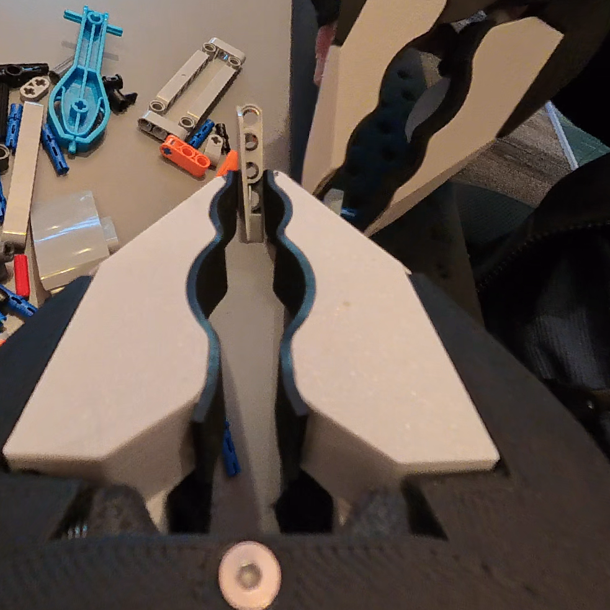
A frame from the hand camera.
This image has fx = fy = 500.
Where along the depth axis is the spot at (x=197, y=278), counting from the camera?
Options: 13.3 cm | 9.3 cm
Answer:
9.3 cm
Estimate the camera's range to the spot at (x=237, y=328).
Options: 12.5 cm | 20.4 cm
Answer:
20.4 cm
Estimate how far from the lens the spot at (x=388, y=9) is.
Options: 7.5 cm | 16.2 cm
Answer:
16.2 cm
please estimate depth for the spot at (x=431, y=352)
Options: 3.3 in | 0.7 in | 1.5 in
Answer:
3.3 in
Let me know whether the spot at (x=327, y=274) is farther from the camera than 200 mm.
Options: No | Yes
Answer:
No
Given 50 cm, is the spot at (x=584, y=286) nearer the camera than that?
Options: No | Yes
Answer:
Yes
